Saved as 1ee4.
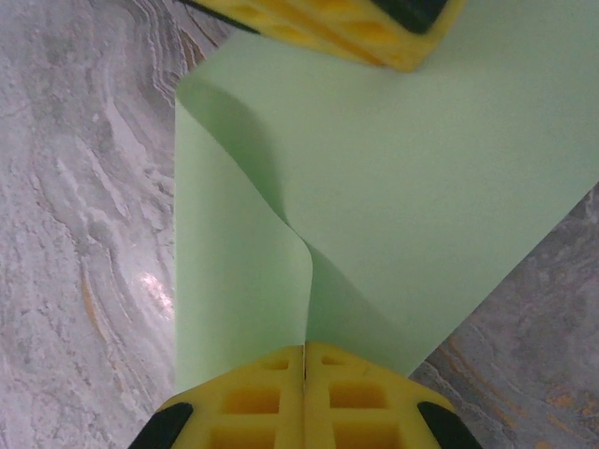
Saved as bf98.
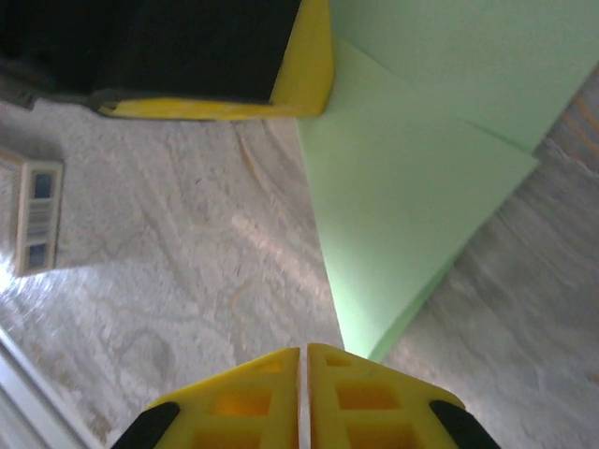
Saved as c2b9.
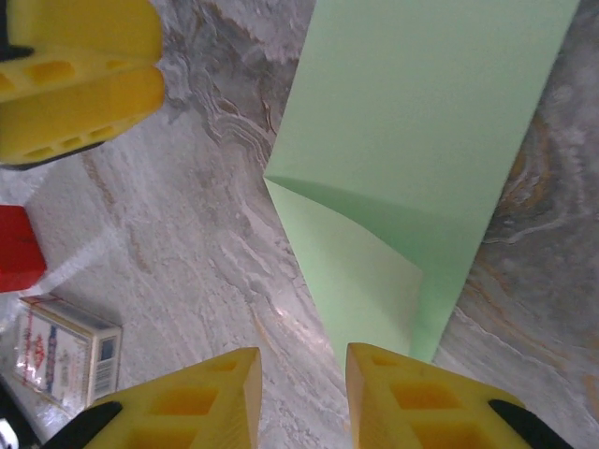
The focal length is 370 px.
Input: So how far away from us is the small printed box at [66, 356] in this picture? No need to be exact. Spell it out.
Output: twenty-three centimetres
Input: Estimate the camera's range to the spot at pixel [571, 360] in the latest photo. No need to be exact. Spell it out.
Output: twelve centimetres
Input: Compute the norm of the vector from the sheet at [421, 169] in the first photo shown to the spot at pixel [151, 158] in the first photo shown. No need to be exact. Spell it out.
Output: eight centimetres
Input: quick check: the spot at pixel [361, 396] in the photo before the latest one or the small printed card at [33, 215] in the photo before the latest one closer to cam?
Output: the spot at pixel [361, 396] in the photo before the latest one
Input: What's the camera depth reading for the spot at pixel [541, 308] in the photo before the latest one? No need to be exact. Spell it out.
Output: ten centimetres
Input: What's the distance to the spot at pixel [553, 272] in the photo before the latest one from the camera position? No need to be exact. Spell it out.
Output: ten centimetres
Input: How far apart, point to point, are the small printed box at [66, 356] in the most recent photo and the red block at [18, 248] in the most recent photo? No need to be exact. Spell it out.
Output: nine centimetres
